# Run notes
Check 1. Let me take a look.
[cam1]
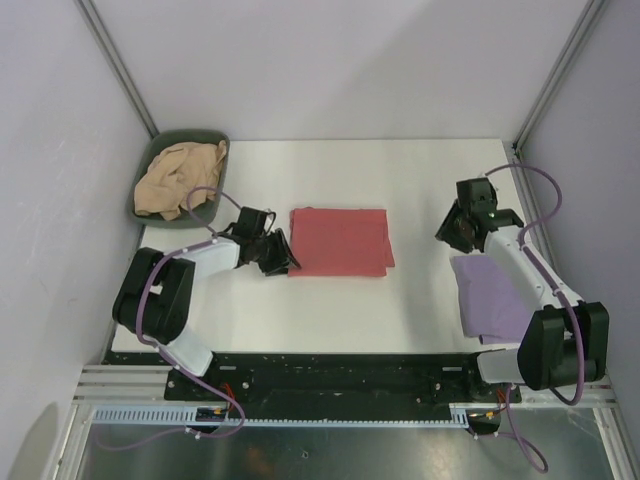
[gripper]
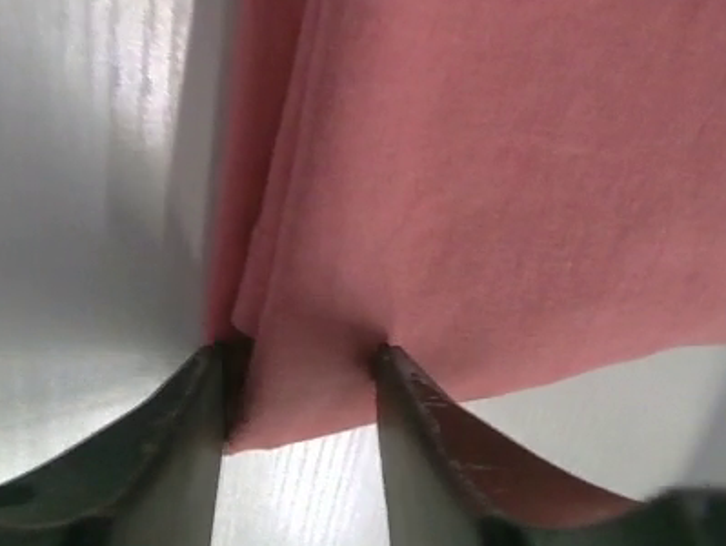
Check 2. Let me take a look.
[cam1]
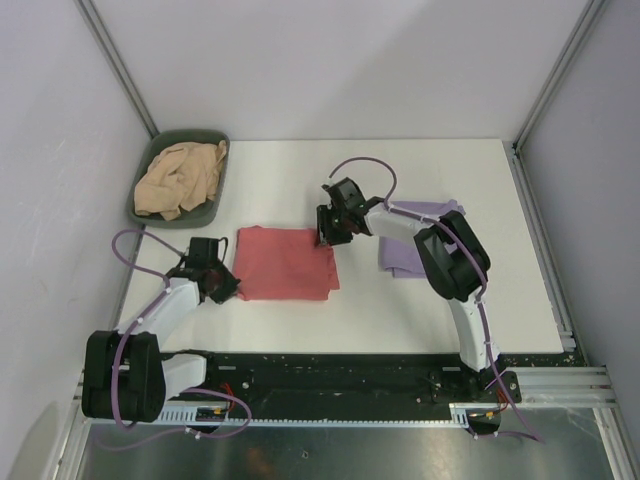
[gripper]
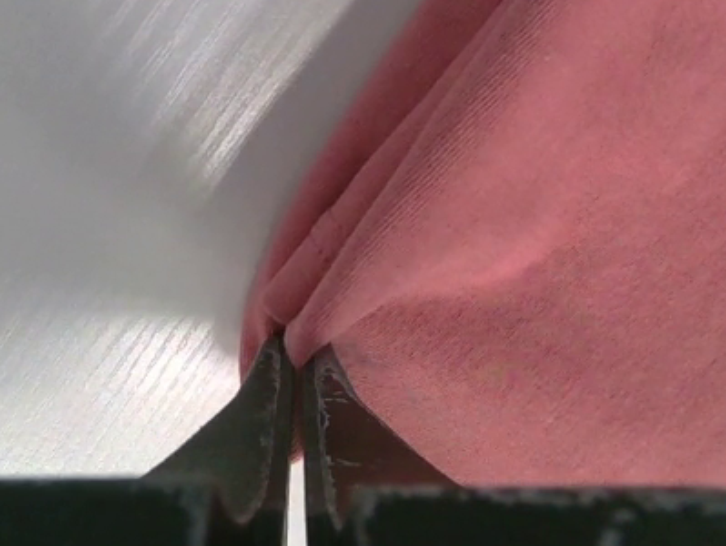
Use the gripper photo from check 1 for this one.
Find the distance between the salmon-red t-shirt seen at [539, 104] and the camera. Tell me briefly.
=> The depth is 16.9 cm.
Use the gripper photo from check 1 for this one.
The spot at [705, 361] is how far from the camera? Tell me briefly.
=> It's 33.2 cm away.
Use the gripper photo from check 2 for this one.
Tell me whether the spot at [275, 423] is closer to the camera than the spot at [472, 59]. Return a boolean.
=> true
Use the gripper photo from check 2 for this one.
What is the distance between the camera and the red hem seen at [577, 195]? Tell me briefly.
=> The depth is 15.1 cm.
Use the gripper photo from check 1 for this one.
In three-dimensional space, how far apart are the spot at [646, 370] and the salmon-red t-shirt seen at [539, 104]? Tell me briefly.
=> I'd say 16.7 cm.
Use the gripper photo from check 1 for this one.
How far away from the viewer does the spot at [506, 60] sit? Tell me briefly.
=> It's 15.7 cm away.
